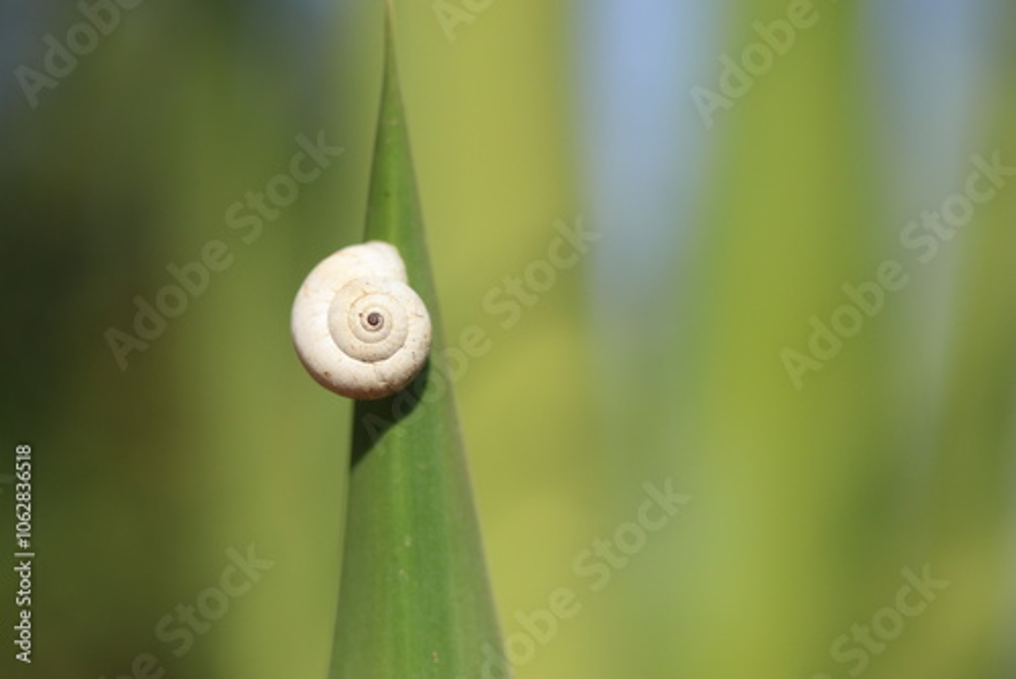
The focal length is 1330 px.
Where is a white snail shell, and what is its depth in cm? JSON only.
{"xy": [360, 322], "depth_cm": 12.4}
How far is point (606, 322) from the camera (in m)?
0.173
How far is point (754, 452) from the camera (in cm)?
17.2
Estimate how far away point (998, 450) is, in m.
0.170
